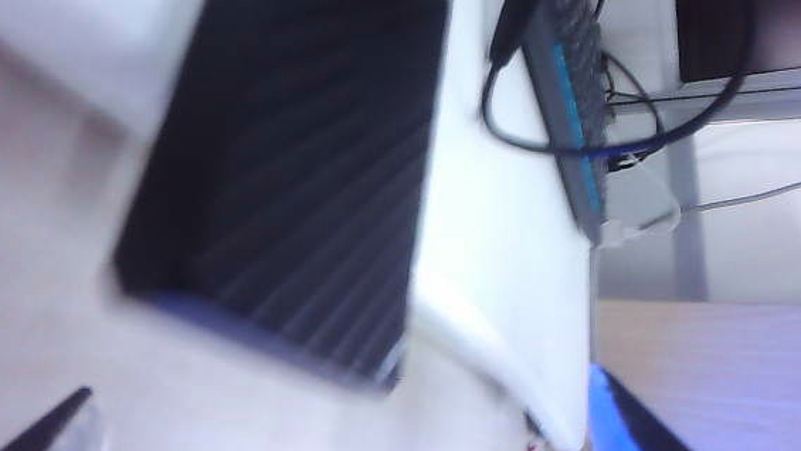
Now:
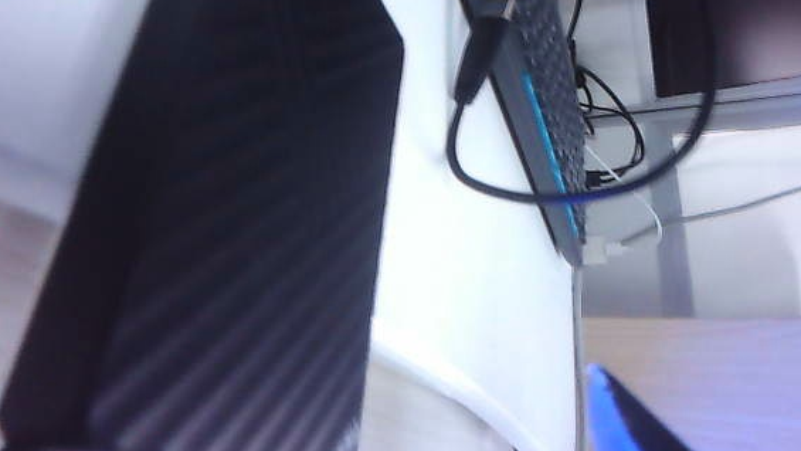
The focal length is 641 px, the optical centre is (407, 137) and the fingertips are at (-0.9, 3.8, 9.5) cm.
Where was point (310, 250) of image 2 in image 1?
[367, 168]
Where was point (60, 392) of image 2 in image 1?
[167, 244]
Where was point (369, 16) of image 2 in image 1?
out of view
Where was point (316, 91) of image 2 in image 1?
[377, 19]
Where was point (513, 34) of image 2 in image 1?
[547, 2]
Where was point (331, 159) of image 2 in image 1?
[387, 85]
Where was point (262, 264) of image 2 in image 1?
[329, 170]
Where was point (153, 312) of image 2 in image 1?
[245, 189]
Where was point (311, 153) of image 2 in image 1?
[371, 76]
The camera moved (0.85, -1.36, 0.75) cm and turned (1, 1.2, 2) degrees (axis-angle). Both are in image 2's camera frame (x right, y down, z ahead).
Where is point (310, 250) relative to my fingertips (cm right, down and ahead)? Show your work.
Same point in image 1: (367, 168)
Lens distortion: small
With the camera's turn undone = (367, 168) rotated by (-1, -1.2, -2) degrees = (355, 181)
Parallax in y = 181 - 250 = -69 px
Pixels from centre = 181 - 137 = 44 px
Depth = (focal length · move down - pixels from centre · move ahead) / parallax = (641 · (-1.36) - 44 · 0.75) / (-69) = (-871.76 - 33) / (-69) = -904.76 / (-69) = 13.1 cm
Right of the camera = (x - centre x) · depth / focal length = (310 - 407) · 13.1 / 641 = -2.0 cm
Down from the camera = (y - centre y) · depth / focal length = (250 - 137) · 13.1 / 641 = 2.3 cm
From the fingertips = (right, down, depth) - fingertips = (-2.0, 2.3, 13.1) - (-0.9, 3.8, 9.5) = (-1.1, -1.5, 3.6) cm
Between the fingers? no
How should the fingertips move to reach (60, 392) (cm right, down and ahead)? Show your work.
Same point in image 1: (167, 244)
Lens distortion: small
With the camera's turn undone = (167, 244) rotated by (-1, -1.2, -2) degrees = (155, 265)
Parallax in y = 265 - 392 = -127 px
Pixels from centre = 265 - 137 = 128 px
Depth = (focal length · move down - pixels from centre · move ahead) / parallax = (641 · (-1.36) - 128 · 0.75) / (-127) = (-871.76 - 96) / (-127) = -967.76 / (-127) = 7.6 cm
Right of the camera = (x - centre x) · depth / focal length = (60 - 407) · 7.6 / 641 = -4.1 cm
Down from the camera = (y - centre y) · depth / focal length = (392 - 137) · 7.6 / 641 = 3.0 cm
From the fingertips = (right, down, depth) - fingertips = (-4.1, 3.0, 7.6) - (-0.9, 3.8, 9.5) = (-3.2, -0.8, -1.9) cm
Between the fingers? maybe
